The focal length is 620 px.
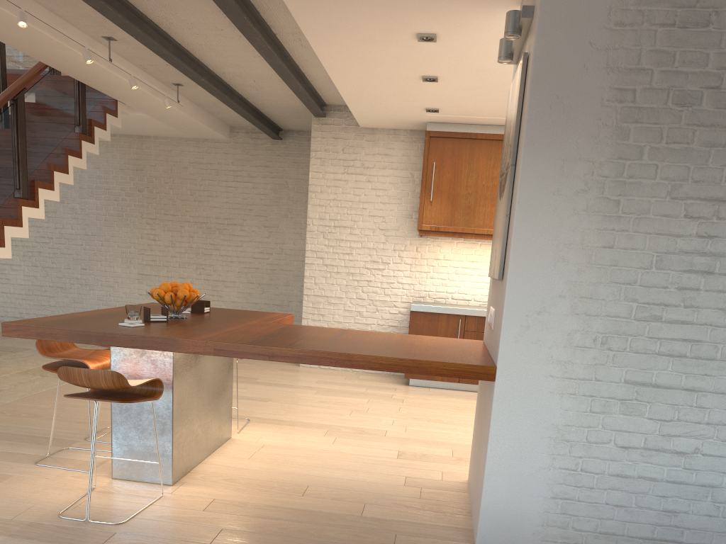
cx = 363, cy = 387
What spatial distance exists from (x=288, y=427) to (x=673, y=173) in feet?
10.7

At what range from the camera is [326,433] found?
16.0 feet

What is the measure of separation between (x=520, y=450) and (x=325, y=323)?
4.82 m

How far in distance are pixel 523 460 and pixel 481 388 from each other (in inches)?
31.4

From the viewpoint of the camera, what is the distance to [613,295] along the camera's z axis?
9.03 feet

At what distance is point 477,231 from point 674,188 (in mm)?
4062

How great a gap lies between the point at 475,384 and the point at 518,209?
4.23 metres

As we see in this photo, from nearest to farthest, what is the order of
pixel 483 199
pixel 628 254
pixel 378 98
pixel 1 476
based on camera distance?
1. pixel 628 254
2. pixel 1 476
3. pixel 378 98
4. pixel 483 199

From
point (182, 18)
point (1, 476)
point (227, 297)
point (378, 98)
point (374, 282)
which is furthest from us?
point (227, 297)

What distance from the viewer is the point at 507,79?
15.9ft

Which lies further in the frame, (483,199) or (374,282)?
(374,282)

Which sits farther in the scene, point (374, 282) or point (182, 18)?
point (374, 282)

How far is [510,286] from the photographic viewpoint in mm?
2801

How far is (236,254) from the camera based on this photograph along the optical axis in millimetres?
9026

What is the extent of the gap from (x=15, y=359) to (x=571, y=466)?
6.26 metres

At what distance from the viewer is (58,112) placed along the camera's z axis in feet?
20.2

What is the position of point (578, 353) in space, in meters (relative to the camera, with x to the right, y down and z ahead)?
(0.99, -0.15, 2.82)

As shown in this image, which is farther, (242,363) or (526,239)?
(242,363)

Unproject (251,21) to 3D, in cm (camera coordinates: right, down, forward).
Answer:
(-80, -262, 443)

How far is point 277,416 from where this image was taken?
5245 millimetres

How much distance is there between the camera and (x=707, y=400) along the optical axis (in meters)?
2.79

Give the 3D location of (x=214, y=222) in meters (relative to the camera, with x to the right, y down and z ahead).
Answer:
(-2.16, -2.40, 8.98)

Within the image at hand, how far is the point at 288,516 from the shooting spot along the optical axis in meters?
3.29
